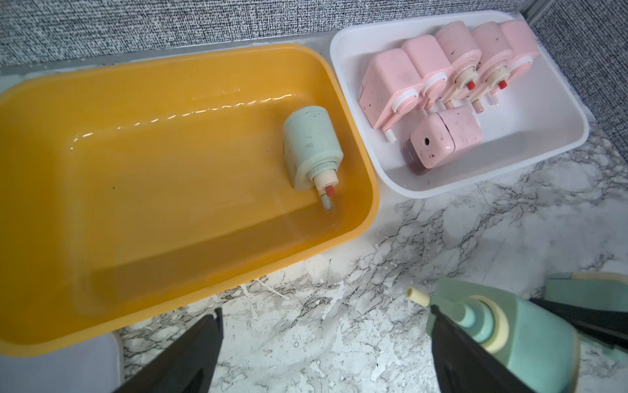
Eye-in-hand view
Of the two, the spot at <439, 139> and the spot at <186, 374>, the one nearest the camera is the spot at <186, 374>.
The distance from the camera to the spot at <511, 107> is 39.2 centimeters.
In camera coordinates, the spot at <315, 164> has a depth of 23.0 centimeters.
